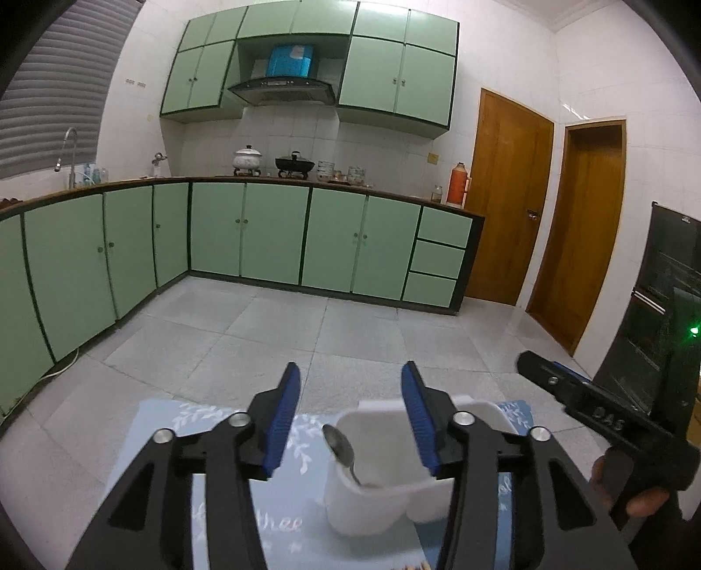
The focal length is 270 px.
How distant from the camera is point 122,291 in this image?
3.612ft

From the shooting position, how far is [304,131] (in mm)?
1928

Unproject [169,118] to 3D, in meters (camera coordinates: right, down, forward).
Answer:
(-1.576, -1.572, 1.544)

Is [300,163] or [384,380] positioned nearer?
[384,380]

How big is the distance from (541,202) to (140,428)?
3.046 m

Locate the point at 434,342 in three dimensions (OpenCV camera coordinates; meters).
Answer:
(0.512, 0.270, 1.568)

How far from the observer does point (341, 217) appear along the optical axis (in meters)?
1.705

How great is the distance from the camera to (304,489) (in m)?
0.220

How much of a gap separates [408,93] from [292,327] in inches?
68.09

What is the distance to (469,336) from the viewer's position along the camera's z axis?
1715 millimetres

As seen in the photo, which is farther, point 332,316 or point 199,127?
point 199,127

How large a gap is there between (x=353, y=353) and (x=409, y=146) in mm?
1735

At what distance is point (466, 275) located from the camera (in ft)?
5.968

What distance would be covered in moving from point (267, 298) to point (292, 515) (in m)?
1.660

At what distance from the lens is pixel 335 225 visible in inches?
67.97

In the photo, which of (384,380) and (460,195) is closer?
(384,380)

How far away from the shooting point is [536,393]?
3.875ft

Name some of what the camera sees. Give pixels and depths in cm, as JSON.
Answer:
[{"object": "metal spoon", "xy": [342, 452], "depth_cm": 14.5}, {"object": "white holder", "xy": [381, 491], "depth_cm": 12.8}]
